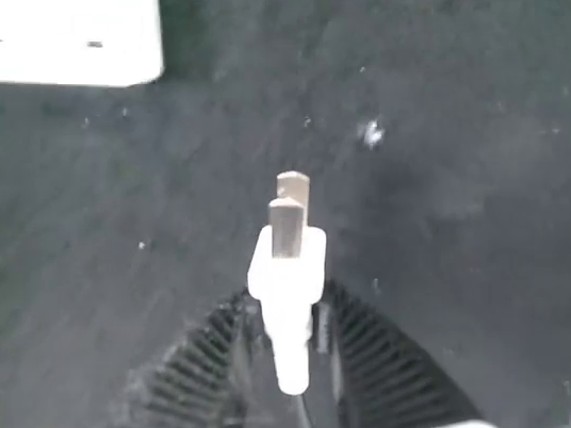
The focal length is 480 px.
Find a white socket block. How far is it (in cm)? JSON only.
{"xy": [75, 34], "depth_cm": 10.9}
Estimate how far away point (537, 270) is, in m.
0.16
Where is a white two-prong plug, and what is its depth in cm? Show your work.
Position in the image: (290, 253)
Edge pixels: (248, 276), (322, 288)
Span in the image = √((322 - 248)² + (288 - 276)²) = 75 px
Actual span ≈ 1.8 cm
Depth = focal length · actual span / span in the image = 480 · 1.8 / 75 = 11.5 cm
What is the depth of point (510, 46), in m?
0.13
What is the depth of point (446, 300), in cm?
16.1
